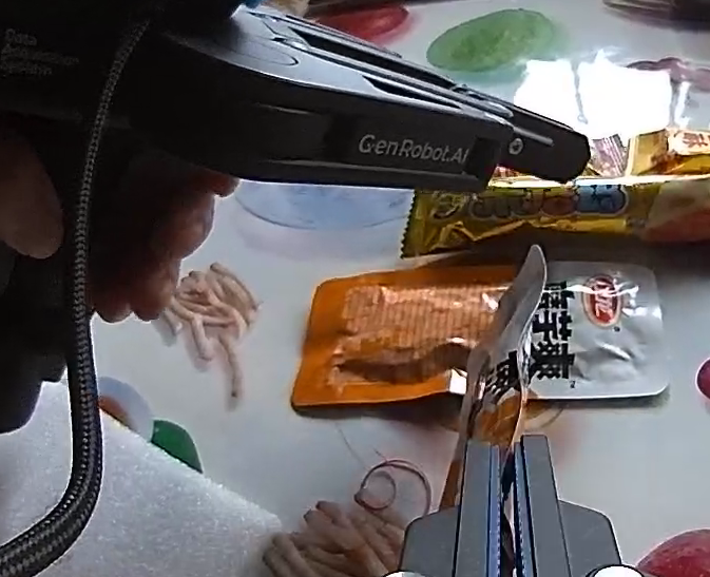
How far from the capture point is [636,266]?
8.18 inches

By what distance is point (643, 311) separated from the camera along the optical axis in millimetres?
195

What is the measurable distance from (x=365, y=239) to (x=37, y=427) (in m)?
0.158

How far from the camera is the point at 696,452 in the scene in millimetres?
158

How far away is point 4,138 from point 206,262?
0.554ft

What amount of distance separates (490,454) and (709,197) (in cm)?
14.2

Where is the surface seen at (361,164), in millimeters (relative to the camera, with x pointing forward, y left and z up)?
(119, -1, 23)

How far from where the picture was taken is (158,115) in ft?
0.362

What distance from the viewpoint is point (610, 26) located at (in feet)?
1.140

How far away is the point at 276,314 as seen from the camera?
0.249m

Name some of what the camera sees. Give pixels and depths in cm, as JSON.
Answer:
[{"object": "flat orange packet", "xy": [391, 338], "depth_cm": 21.5}, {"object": "table", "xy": [667, 477], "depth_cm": 15.7}]

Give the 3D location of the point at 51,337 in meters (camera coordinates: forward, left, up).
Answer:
(0.162, 0.083, -0.013)

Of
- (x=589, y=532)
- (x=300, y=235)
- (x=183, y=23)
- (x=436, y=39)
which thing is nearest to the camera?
(x=589, y=532)

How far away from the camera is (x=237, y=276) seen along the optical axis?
0.272 meters

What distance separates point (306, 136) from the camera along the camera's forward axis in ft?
0.370

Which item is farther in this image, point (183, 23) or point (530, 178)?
point (530, 178)

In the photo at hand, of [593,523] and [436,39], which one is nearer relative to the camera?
[593,523]

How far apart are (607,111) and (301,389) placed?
0.192 m
